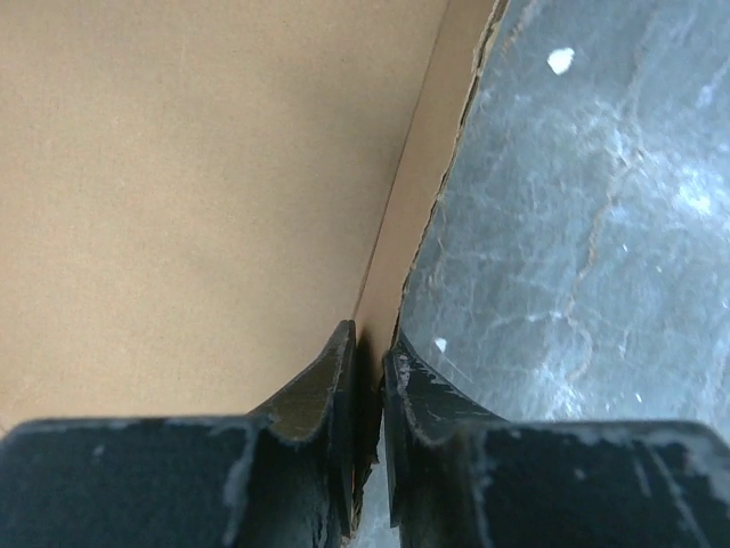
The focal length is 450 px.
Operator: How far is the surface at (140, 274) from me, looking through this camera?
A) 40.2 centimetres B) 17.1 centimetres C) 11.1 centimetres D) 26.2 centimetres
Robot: B) 17.1 centimetres
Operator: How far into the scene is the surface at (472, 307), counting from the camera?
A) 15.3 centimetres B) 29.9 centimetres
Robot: A) 15.3 centimetres
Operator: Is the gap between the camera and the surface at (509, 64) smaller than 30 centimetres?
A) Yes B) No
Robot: A) Yes
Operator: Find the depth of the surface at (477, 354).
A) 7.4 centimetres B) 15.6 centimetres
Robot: B) 15.6 centimetres
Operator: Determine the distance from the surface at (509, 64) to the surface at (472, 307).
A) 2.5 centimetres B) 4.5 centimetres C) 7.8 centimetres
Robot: C) 7.8 centimetres
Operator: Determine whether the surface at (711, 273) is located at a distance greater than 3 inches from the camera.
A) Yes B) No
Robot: A) Yes
